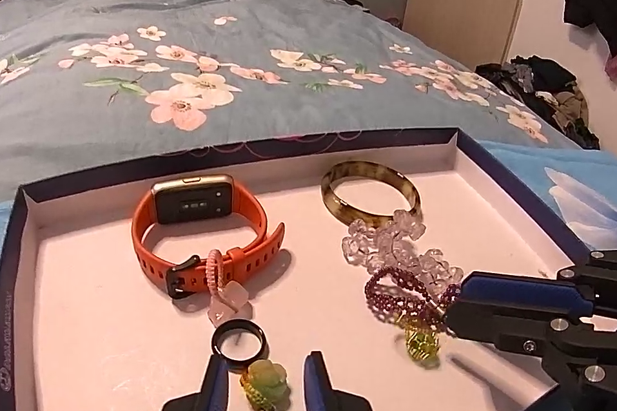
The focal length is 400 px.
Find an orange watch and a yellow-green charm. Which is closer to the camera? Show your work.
Orange watch: pixel (204, 196), depth ≈ 19.9 cm
Yellow-green charm: pixel (265, 382), depth ≈ 13.8 cm
Comparison: 13.8 < 19.9
Closer: yellow-green charm
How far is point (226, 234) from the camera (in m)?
0.203
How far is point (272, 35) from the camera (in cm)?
82.4
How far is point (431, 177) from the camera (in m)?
0.261
